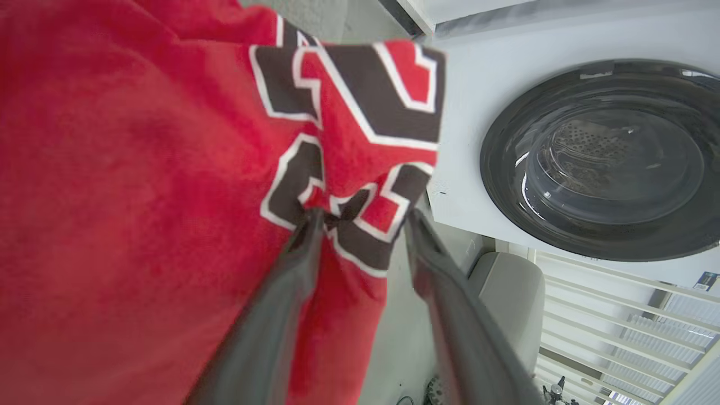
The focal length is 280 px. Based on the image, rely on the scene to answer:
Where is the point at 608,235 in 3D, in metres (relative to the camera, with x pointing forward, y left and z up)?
(0.598, -0.559, -0.081)

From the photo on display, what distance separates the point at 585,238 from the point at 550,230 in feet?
0.235

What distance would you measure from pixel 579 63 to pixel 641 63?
0.260 ft

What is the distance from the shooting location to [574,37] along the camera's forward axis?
0.418 m

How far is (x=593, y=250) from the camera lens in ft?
2.044

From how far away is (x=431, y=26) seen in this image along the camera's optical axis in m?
0.686

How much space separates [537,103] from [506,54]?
0.342 ft

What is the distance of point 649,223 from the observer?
536 millimetres

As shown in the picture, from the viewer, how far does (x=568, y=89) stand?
451mm

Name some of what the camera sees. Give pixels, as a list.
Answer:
- garment [140,168]

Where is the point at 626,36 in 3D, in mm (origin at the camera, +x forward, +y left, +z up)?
(377, -389, 237)

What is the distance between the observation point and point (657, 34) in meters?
0.351

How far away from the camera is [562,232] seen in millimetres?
655

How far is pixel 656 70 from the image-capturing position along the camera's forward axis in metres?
0.366
